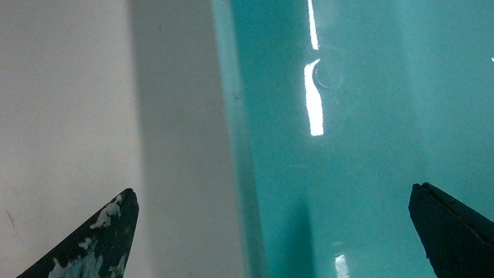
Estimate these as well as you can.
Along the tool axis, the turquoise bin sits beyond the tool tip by 103 millimeters.
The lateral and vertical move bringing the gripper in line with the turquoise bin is 53 millimeters right and 25 millimeters up.
